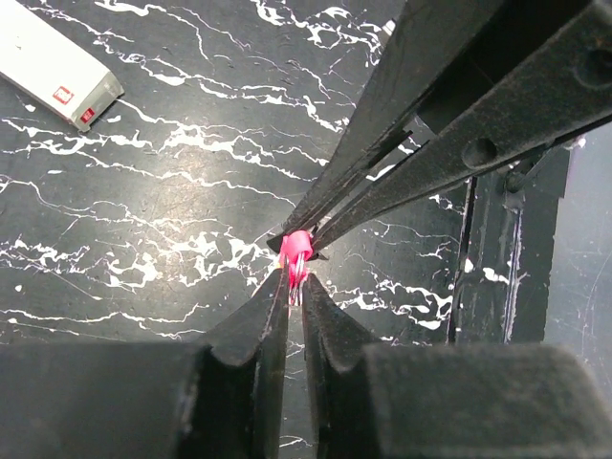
> In the left-right direction, how far is the white box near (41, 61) from the fingers?
1) right 0.21 m
2) left 0.21 m
2) left 0.21 m
> How far is the white box beyond where the jaws currently end, along the gripper axis?
1) 0.54 m
2) 0.21 m
3) 0.13 m
4) 0.34 m
2) 0.21 m
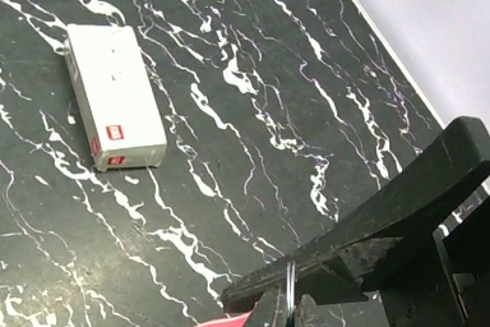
> In the left-right direction, how far is the white box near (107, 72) from the fingers?
1) left 0.15 m
2) right 0.15 m
1) left 0.15 m
> How far is the white box beyond where the jaws currently end, along the gripper axis?
1) 0.08 m
2) 0.27 m
3) 0.14 m
4) 0.52 m
2) 0.27 m
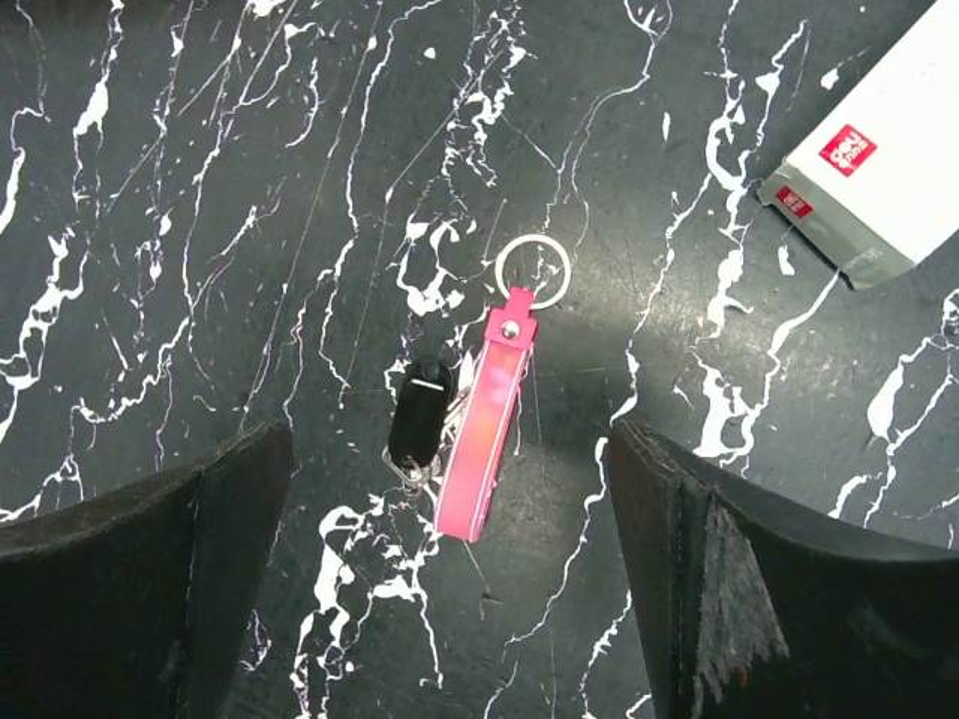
> In the left-right direction, how far is the white box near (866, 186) from the fingers?
1) right 0.13 m
2) left 0.13 m
1) right 0.13 m
> How far is the small dark key beyond where the jaws currently end, along the gripper axis?
1) 0.04 m
2) 0.03 m
3) 0.07 m
3) 0.07 m
